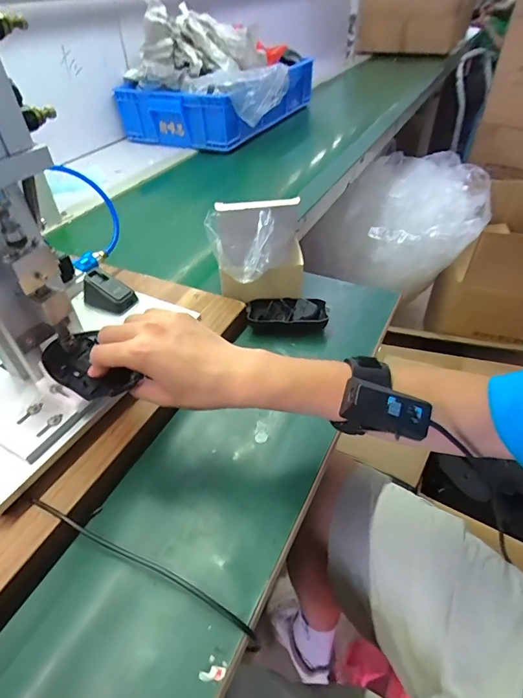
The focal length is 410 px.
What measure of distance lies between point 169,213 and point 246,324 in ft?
3.061

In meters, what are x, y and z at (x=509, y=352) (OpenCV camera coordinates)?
(0.718, 0.010, 1.178)

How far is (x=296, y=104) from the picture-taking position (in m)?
1.400

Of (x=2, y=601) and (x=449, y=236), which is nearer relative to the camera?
(x=2, y=601)

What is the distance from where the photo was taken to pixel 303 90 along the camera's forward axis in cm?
141.2

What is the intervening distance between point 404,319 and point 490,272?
28.32 inches

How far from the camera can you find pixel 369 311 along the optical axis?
600 mm

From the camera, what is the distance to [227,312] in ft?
1.846

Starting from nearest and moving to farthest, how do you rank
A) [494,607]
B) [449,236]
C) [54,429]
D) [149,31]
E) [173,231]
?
1. [54,429]
2. [494,607]
3. [149,31]
4. [449,236]
5. [173,231]

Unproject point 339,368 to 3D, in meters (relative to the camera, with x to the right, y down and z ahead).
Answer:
(0.070, 0.018, 0.366)

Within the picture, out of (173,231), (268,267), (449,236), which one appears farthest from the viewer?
(173,231)

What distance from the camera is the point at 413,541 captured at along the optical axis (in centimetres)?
49.7

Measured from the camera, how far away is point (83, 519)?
372 millimetres

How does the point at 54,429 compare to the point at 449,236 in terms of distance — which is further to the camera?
the point at 449,236

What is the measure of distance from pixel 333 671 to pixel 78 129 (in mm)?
1501

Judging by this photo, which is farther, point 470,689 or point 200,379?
point 470,689

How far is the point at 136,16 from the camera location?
109.6cm

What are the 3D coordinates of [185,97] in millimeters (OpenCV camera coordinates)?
(-203, -670, 1082)

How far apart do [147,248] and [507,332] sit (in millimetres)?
1260

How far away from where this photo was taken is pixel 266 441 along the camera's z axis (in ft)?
1.449

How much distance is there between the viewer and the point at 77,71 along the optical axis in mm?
1078

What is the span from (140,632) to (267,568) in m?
0.110

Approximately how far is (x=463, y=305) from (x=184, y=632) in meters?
1.333
